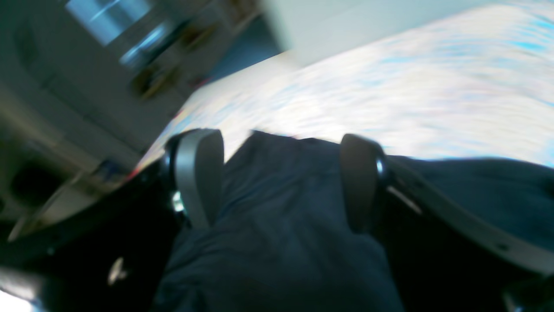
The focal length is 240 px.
Question: what depth is the spot at (317, 186) at
(in m) Leave out the unit.
Answer: 0.373

Question: Tell me how far into the scene the t-shirt near (281, 242) sits, measured from the camera. (in m) Leave out the unit.
Answer: 0.343

Question: what is distance between the t-shirt near (281, 242) and the spot at (530, 180)
(in m) Leave out the unit.
Answer: 0.294

Question: Estimate depth: the spot at (455, 128). (in m) Leave out the unit.
Answer: 0.322

Question: Find the distance between the spot at (549, 230) and the camera. (in m) Leave out the unit.
Answer: 0.213

